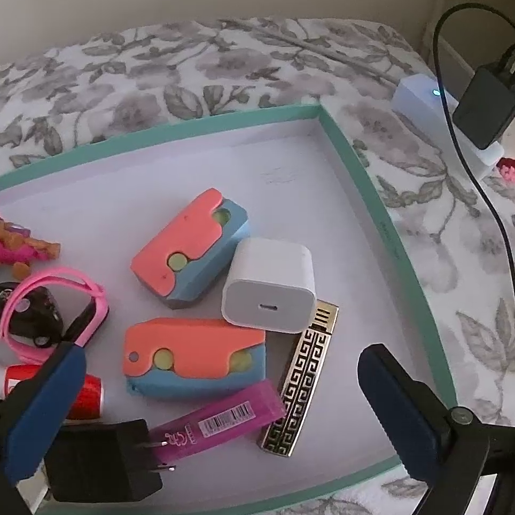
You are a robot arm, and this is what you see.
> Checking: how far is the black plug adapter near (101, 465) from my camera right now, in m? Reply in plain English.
The black plug adapter near (101, 465) is at a depth of 0.111 m.
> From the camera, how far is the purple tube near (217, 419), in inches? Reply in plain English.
Seen from the camera, the purple tube near (217, 419) lies at a depth of 5.2 in.
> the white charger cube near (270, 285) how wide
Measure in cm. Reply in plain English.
The physical width of the white charger cube near (270, 285) comes out to 3.9 cm.
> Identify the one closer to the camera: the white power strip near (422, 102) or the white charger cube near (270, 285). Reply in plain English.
Looking at the white power strip near (422, 102) and the white charger cube near (270, 285), what sits nearer the lens is the white charger cube.
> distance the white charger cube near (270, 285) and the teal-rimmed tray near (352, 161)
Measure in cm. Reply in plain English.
From the white charger cube near (270, 285) to the teal-rimmed tray near (352, 161) it is 11.3 cm.
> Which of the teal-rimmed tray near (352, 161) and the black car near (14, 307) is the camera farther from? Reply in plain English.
Between the teal-rimmed tray near (352, 161) and the black car near (14, 307), the greater distance from the camera belongs to the teal-rimmed tray.
